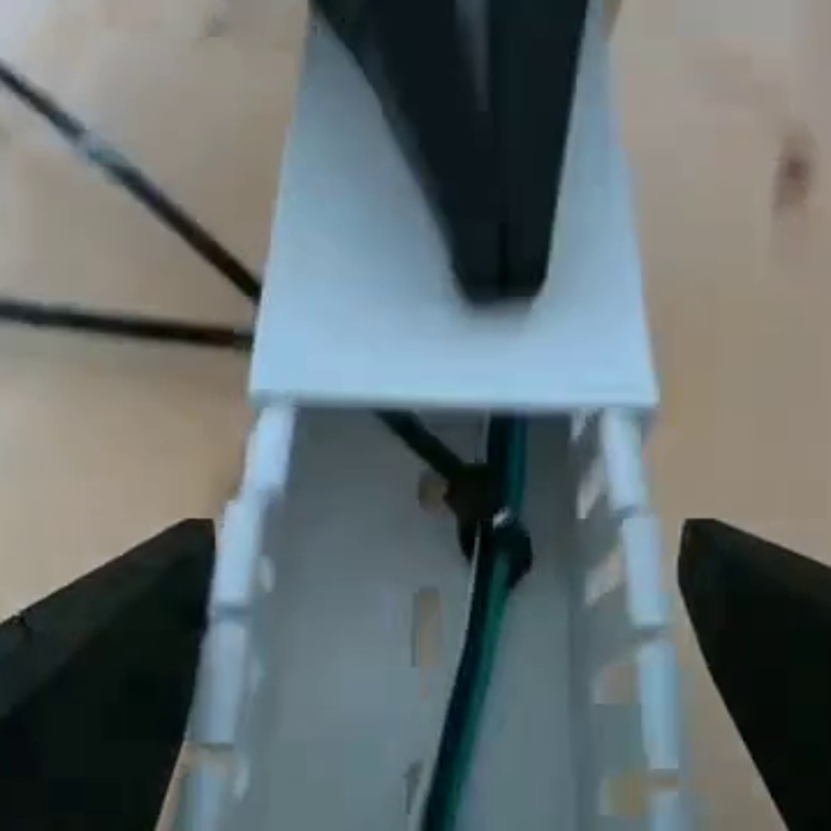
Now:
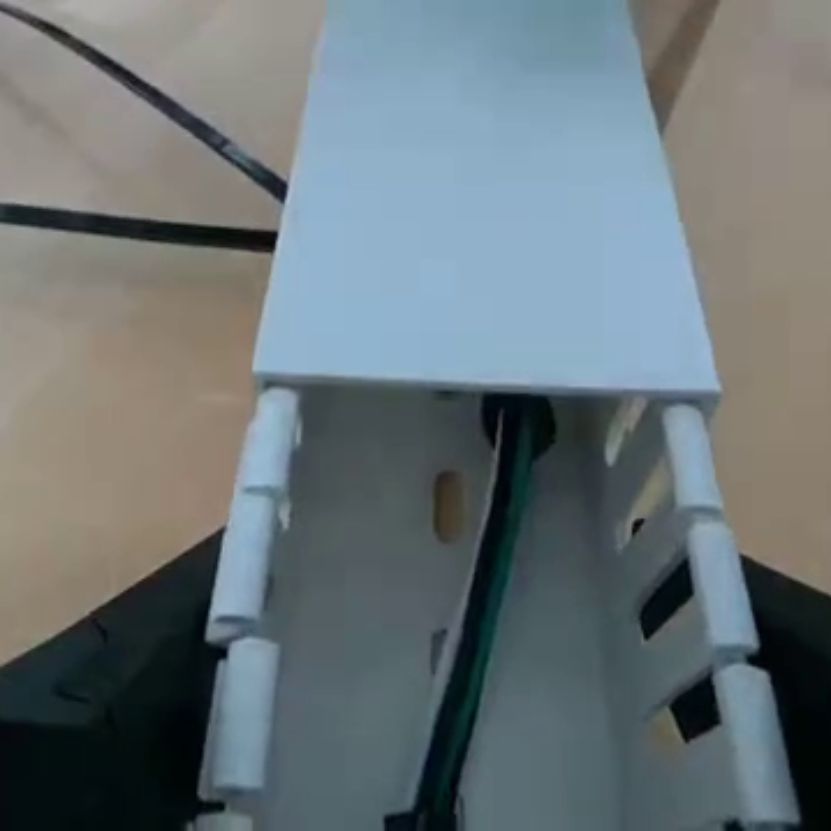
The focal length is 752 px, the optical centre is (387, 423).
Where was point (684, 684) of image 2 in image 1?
on the gripper
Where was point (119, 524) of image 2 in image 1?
hidden
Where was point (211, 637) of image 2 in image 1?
on the gripper
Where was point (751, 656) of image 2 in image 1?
on the gripper
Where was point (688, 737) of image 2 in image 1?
on the gripper
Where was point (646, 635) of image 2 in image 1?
on the gripper
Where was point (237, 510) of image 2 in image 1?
on the gripper
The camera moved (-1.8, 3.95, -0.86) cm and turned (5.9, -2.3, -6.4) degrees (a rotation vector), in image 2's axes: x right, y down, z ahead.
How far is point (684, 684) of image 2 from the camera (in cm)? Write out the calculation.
In image 1: it moves with the camera, so can't triangulate
Depth by eye ~ 8.3 cm
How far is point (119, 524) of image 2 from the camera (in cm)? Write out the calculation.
In image 1: hidden, so can't triangulate
Depth by eye ~ 12.9 cm
